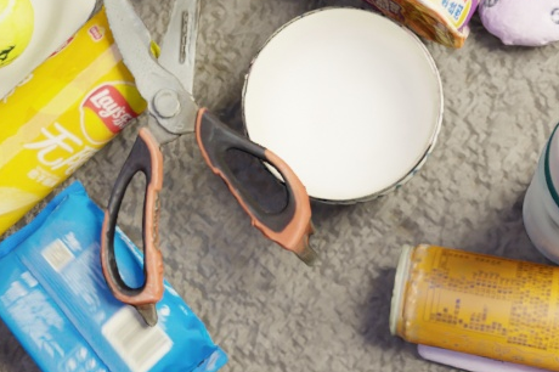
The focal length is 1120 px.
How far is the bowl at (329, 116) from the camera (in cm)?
67.3
